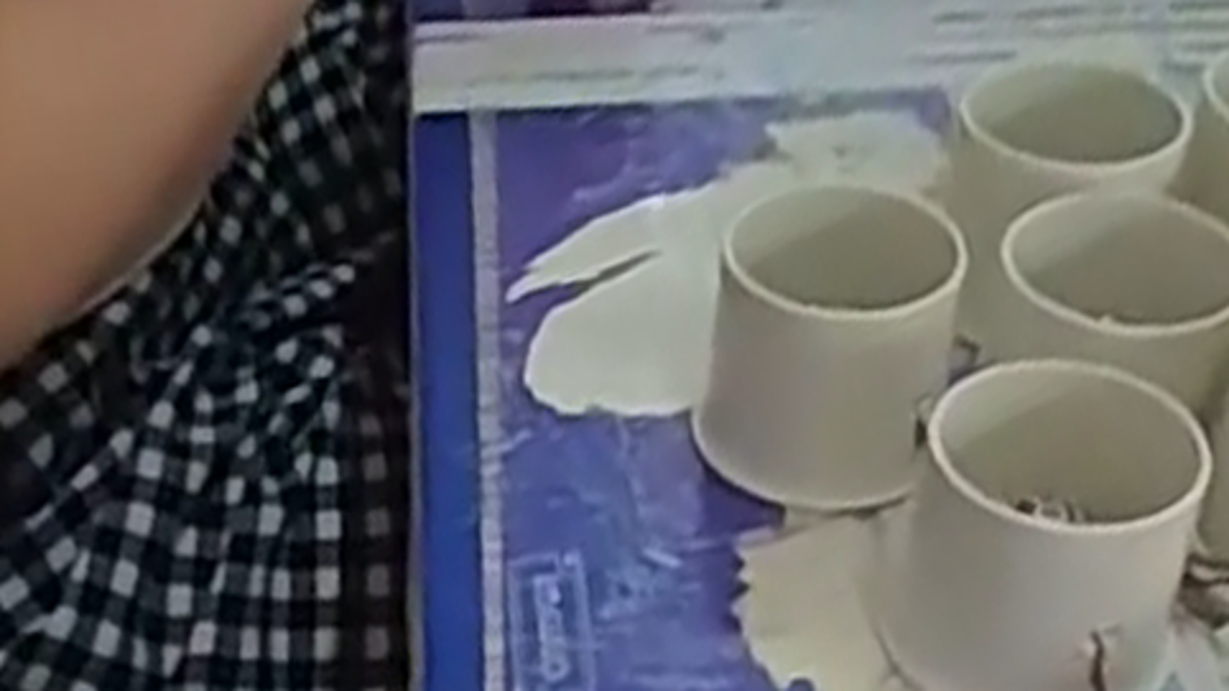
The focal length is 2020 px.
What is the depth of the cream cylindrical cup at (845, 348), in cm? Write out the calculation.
Endpoints: (857, 185), (798, 509)
Physical size ≈ 7.1 cm
Size in pixels = √((857 - 798)² + (509 - 185)²) = 329 px
Distance = focal length × physical size / size in pixels = 2020 × 7.1 / 329 = 43.6 cm
